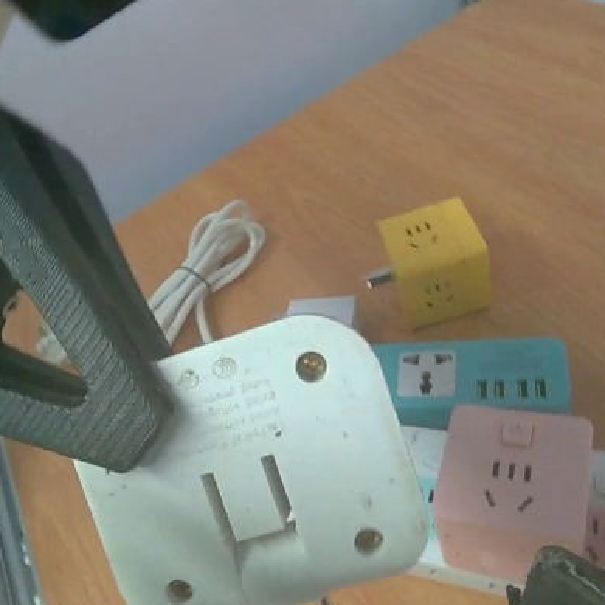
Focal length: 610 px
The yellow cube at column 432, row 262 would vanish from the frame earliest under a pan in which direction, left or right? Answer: left
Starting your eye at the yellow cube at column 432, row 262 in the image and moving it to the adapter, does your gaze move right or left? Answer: left
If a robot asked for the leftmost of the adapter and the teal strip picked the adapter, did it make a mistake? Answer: no
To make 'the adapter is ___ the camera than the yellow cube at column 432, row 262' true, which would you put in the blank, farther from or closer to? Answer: closer to
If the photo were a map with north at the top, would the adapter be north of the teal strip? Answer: no
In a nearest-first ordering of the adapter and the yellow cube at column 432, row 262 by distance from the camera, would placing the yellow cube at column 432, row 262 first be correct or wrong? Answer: wrong
